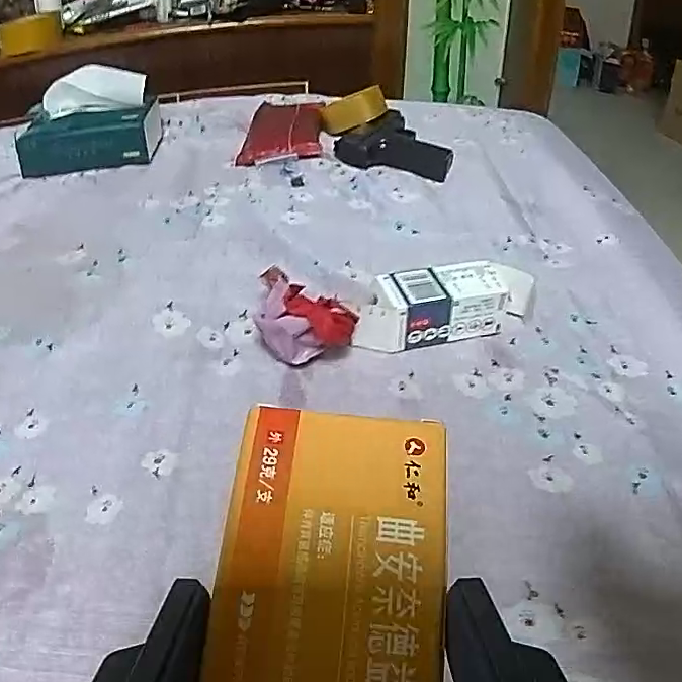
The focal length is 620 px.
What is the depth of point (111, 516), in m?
0.28
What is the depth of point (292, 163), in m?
0.56
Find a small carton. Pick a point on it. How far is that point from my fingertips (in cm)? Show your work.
Where the fingertips would meet: pixel (327, 595), depth ≈ 13.1 cm
Small carton: pixel (459, 301), depth ≈ 35.0 cm
Forward = object depth − fingertip depth = 35.0 − 13.1 = 21.9 cm
Right of the fingertips ≈ 7.6 cm
Down from the fingertips ≈ -11.1 cm
Straight-line distance = √(forward² + right² + down²) = √(21.9² + 7.6² + (-11.1)²) = 25.7 cm
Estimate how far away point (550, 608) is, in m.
0.25
